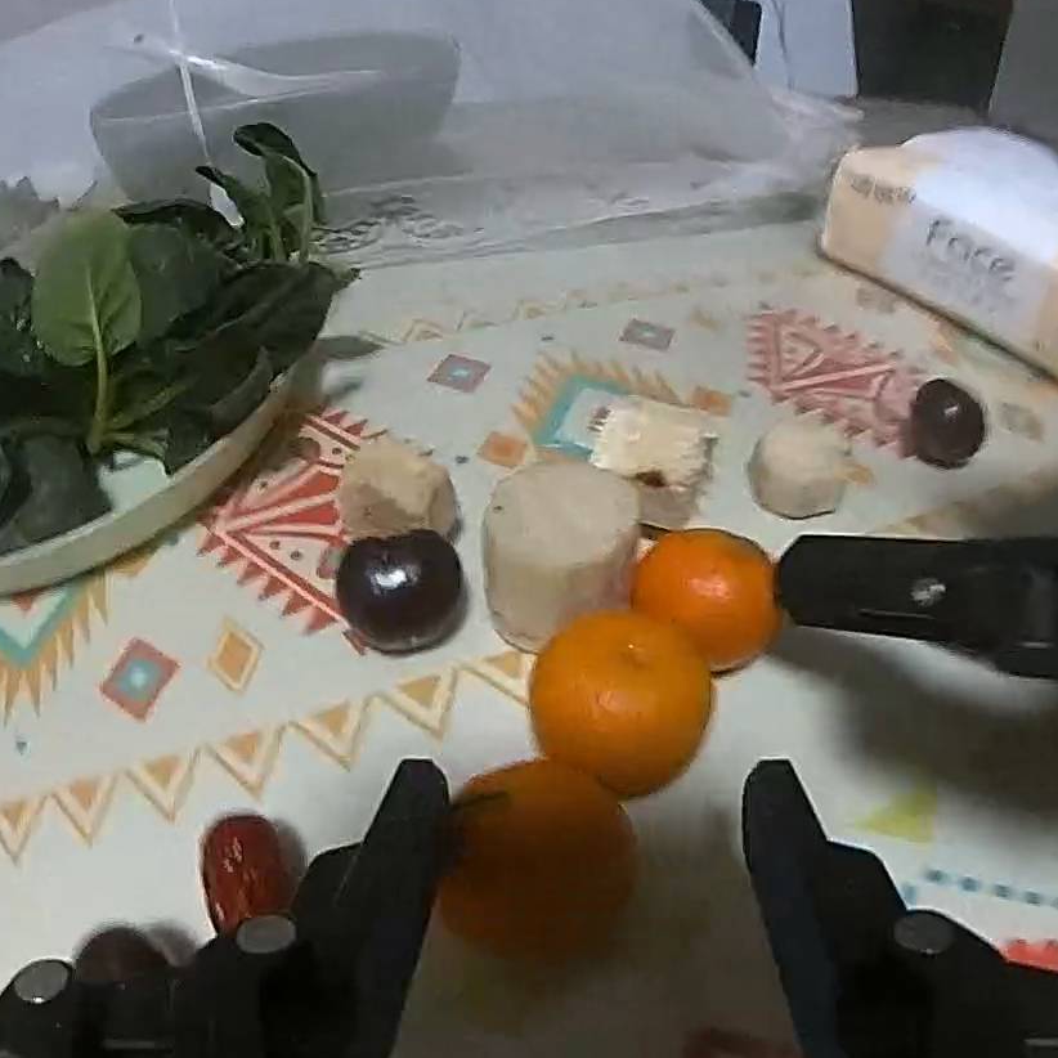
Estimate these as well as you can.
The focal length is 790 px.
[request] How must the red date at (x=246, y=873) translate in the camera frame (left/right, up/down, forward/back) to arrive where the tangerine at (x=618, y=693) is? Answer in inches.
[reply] right: 2.6, up: 1.3, forward: 0.7
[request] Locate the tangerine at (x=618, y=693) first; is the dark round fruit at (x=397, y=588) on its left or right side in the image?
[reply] left
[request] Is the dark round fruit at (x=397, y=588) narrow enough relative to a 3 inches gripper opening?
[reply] yes
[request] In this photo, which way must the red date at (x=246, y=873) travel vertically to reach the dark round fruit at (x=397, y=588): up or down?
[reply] up
